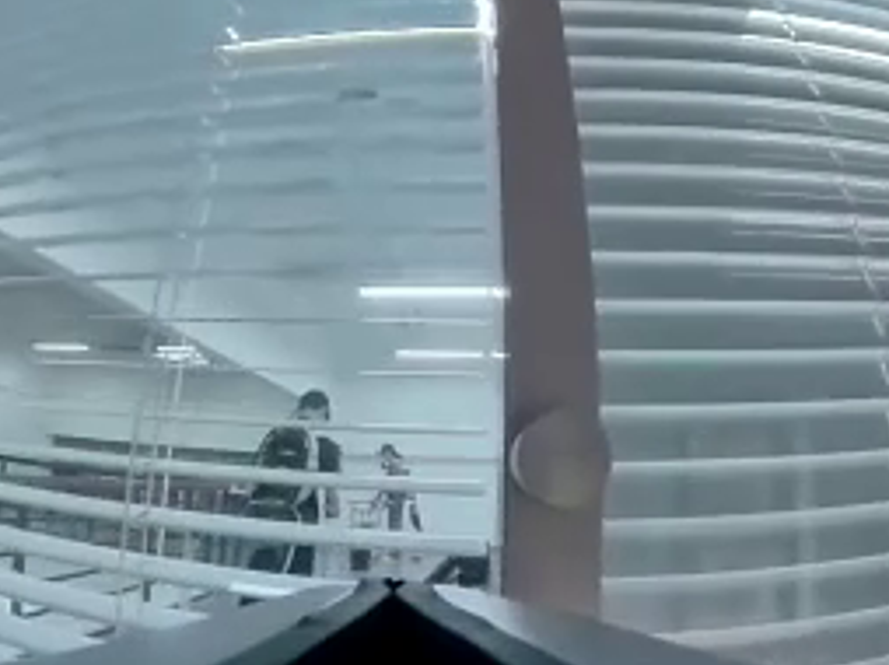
Q1. Width across the knob at column 558, row 456, please. In cm, please. Tell me briefly.
A1. roughly 3.2 centimeters

Q2. How far from the camera would you say the knob at column 558, row 456 is in cm? Answer in a sentence.
A2. It's 17.4 centimeters away.

